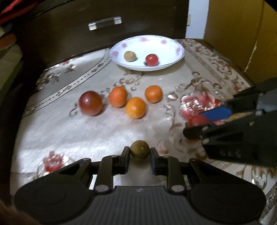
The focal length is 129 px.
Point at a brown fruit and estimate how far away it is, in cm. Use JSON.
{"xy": [140, 150], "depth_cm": 14.0}
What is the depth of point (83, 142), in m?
0.183
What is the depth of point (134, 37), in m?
0.317
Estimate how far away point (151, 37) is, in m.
0.317
